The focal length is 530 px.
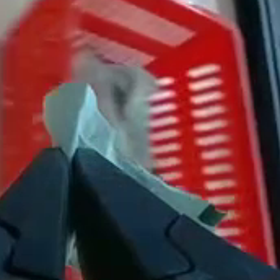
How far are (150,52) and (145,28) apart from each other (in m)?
0.023

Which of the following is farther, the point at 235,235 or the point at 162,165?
the point at 162,165

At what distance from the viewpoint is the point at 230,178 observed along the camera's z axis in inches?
10.06

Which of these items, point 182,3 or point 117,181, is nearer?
point 117,181

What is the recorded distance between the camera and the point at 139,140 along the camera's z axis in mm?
259

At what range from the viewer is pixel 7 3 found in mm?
233

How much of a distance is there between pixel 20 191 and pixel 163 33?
0.595 feet

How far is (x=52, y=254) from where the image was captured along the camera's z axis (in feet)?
0.215

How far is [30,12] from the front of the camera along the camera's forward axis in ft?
0.678

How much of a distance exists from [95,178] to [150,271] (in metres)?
0.029

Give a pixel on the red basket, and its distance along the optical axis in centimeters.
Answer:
[196,98], 27.1 centimeters

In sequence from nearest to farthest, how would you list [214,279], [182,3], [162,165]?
1. [214,279]
2. [182,3]
3. [162,165]

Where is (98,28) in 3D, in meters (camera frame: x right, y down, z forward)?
(-0.019, -0.050, 0.234)

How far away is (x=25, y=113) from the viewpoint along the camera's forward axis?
19.9 centimetres

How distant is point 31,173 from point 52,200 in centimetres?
1.2

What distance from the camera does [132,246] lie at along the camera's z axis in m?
0.070

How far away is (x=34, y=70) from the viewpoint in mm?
197

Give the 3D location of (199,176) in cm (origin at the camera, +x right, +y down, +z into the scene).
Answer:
(2.6, 1.7, 26.3)
